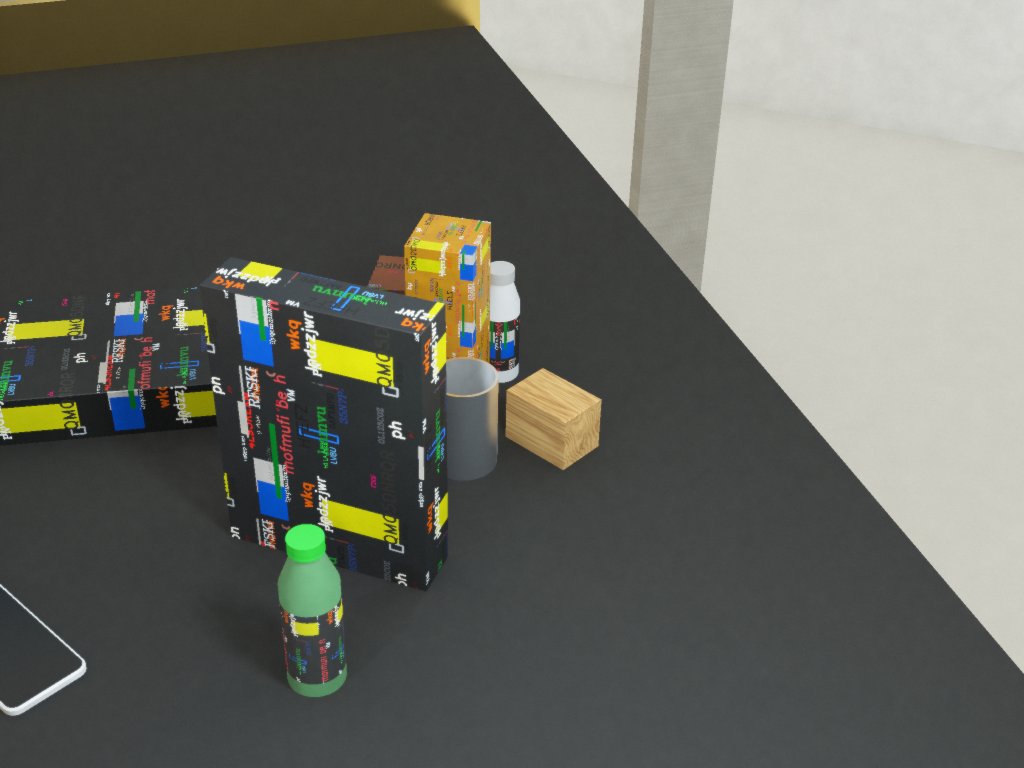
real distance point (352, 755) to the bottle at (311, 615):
0.12 m.
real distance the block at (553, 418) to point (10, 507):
0.53 m.
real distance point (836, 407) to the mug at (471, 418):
1.82 m.
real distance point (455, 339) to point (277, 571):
0.30 m.
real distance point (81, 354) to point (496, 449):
0.45 m.
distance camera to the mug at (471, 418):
1.33 m.
